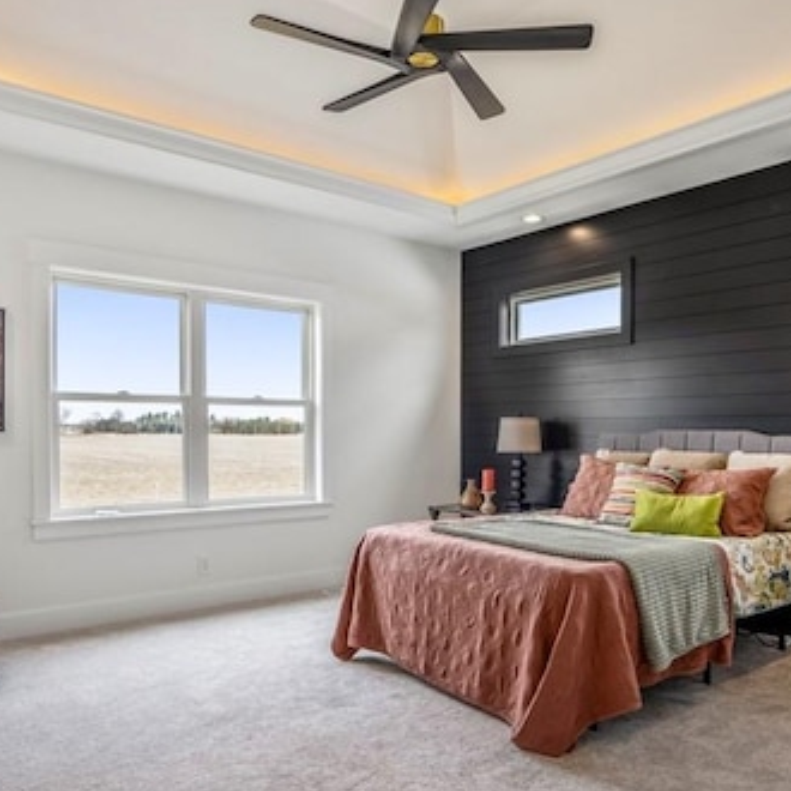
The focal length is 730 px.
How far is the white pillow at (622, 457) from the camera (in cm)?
474.2
